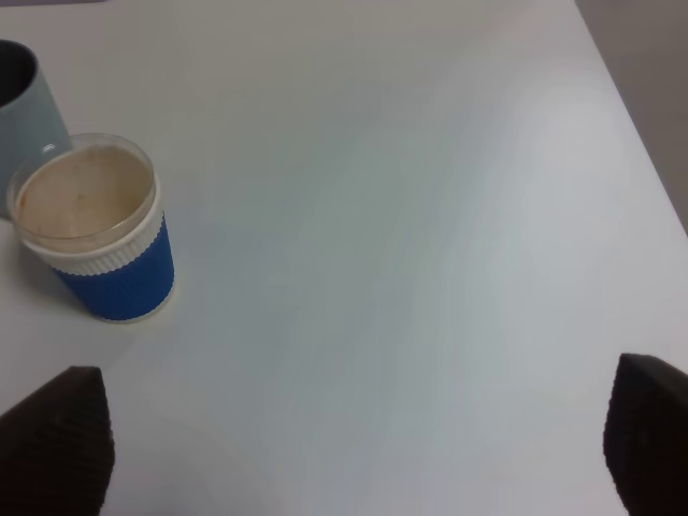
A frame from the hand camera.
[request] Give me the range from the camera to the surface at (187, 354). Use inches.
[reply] 15.5
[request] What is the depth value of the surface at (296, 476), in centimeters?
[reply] 34.9
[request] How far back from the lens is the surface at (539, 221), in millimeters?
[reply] 460
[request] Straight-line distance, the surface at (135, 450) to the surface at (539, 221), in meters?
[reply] 0.302
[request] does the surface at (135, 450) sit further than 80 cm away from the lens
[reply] Nope
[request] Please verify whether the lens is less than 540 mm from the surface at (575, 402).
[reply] Yep
